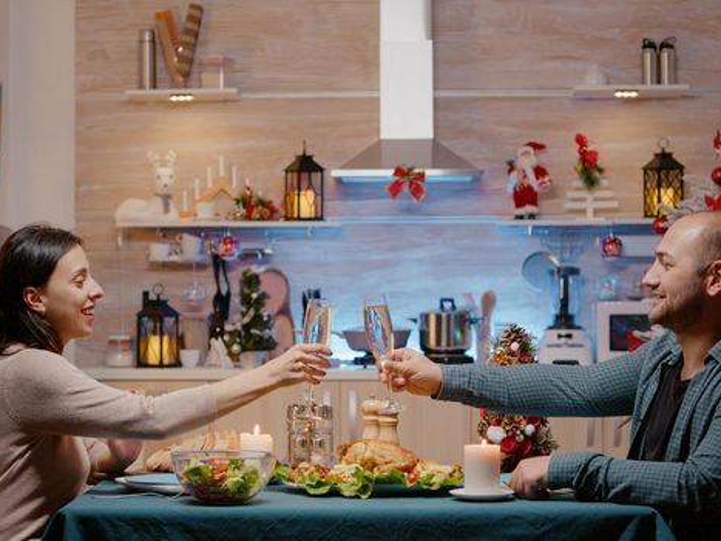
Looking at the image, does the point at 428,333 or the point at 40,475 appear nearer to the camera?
the point at 40,475

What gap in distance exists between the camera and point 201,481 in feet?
8.05

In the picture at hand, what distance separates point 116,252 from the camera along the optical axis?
6.93 m

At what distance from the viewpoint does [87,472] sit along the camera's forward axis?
110 inches

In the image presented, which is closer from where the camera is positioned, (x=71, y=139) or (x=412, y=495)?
(x=412, y=495)

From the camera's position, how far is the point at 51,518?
256cm

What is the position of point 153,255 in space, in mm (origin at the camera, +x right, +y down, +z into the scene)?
(-1014, -72, 6833)

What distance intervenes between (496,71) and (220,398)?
14.8 ft

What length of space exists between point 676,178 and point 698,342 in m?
4.11

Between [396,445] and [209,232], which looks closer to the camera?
[396,445]

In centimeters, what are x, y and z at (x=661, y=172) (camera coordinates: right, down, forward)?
(144, -47, 674)

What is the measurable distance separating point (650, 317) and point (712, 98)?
4.41 metres

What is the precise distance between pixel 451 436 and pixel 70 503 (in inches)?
151

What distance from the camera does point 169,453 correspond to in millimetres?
2921

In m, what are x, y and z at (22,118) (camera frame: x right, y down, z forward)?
(-1.69, -0.76, 6.95)

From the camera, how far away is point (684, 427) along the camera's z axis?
2.62 meters

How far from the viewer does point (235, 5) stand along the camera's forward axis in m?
6.91

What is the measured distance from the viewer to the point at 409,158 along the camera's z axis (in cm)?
655

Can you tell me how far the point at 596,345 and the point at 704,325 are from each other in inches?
156

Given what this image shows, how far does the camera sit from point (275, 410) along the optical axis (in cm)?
631

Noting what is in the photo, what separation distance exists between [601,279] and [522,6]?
1.39m
